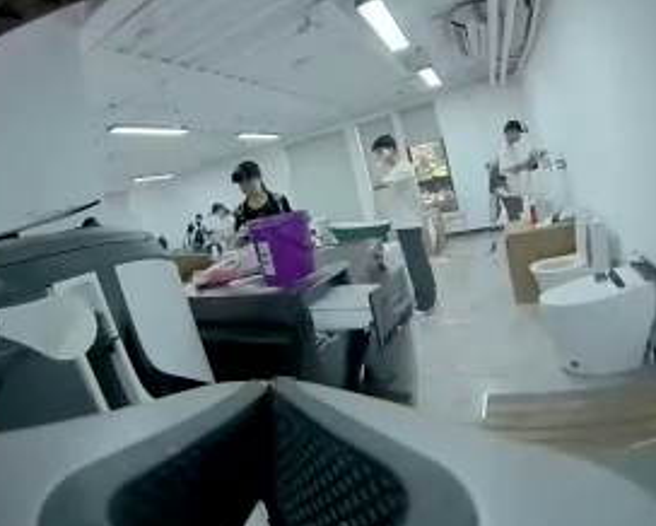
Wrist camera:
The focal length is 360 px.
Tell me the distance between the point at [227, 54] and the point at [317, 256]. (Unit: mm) About 2917 mm.
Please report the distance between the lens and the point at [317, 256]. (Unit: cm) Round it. About 119 cm.
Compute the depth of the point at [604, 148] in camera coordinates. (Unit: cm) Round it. About 229 cm.
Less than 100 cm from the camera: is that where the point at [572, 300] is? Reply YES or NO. NO.
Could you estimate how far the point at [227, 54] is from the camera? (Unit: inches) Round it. About 122 in.
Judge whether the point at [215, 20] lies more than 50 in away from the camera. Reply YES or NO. YES.
